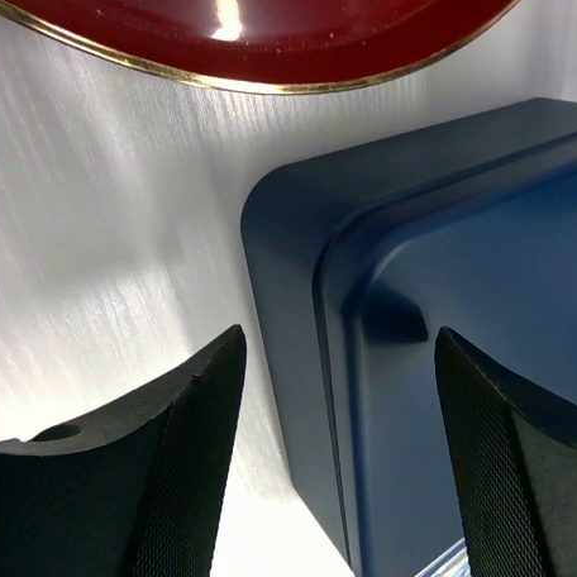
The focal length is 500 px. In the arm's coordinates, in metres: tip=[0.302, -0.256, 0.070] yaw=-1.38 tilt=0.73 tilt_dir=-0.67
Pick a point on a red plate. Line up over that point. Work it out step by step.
Red plate: pixel (238, 29)
Going straight down, the gripper lands at: (339, 336)
Error right in the picture ≈ -0.004 m
Error up in the picture ≈ 0.084 m
Picture right, in the arm's axes = (cos(yaw), sin(yaw)) = (cos(-1.38), sin(-1.38)) = (0.190, -0.982)
Picture up, in the arm's axes = (-sin(yaw), cos(yaw)) = (0.982, 0.190)
Move = error right × picture right + error up × picture up = -0.004 × (0.190, -0.982) + 0.084 × (0.982, 0.190) = (0.082, 0.020) m
Goal = tip + move = (0.302, -0.256) + (0.082, 0.020) = (0.384, -0.236) m
Distance to move = √(0.082² + 0.020²) = 0.084 m
Lined up already (within 0.02 m)? 0.084 ≥ 0.02, so no
